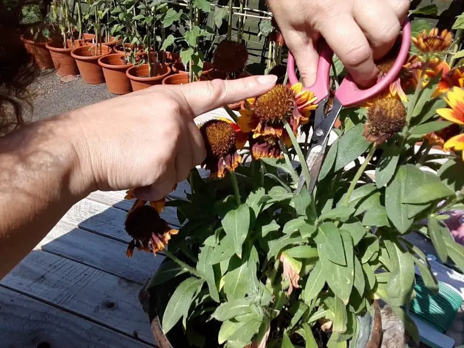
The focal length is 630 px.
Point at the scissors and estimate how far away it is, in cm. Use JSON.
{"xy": [339, 99], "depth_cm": 53.6}
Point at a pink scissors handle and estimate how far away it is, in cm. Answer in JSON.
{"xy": [348, 83], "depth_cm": 53.7}
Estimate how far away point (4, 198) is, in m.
0.442
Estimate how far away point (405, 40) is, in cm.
51.2
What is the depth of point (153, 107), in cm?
49.8
